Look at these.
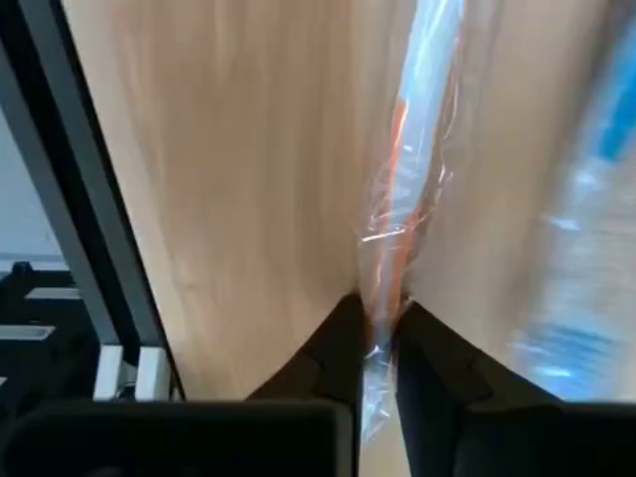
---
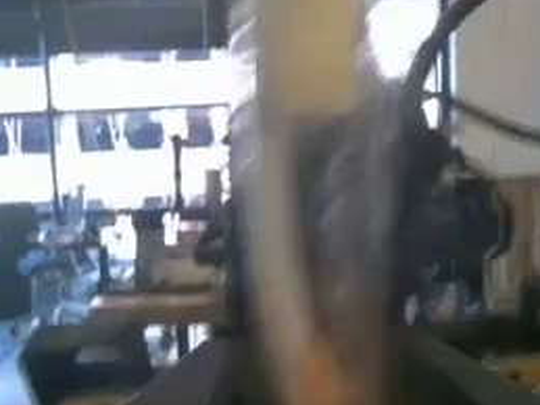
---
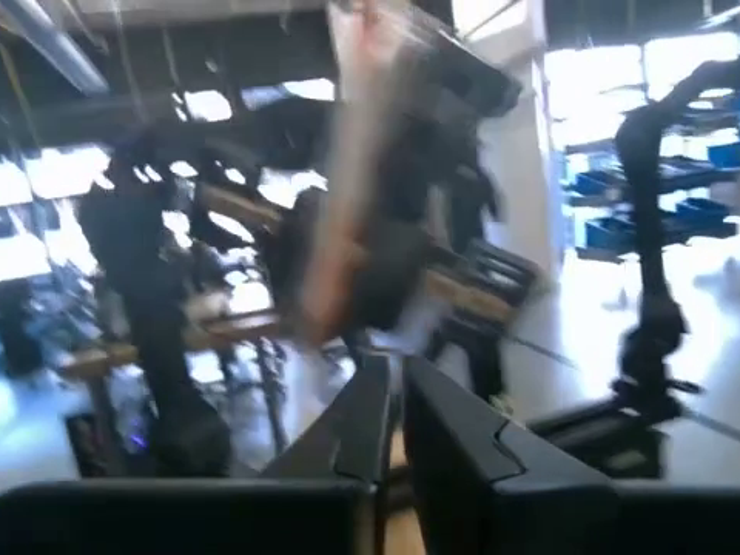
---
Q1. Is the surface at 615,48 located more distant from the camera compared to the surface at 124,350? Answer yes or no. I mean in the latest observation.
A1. Yes

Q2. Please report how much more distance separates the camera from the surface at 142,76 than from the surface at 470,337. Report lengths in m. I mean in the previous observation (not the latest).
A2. 4.432 m

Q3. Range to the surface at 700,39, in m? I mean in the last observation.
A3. 4.455 m

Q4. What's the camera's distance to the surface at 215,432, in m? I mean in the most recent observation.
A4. 0.529 m

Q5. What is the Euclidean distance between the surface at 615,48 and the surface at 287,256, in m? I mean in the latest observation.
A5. 5.066 m

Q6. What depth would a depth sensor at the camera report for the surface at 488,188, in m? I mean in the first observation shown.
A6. 0.077 m

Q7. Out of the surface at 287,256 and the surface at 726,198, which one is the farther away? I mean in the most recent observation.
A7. The surface at 726,198

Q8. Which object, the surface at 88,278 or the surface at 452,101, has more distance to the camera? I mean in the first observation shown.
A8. The surface at 88,278

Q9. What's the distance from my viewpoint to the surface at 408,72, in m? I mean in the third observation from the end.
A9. 0.068 m

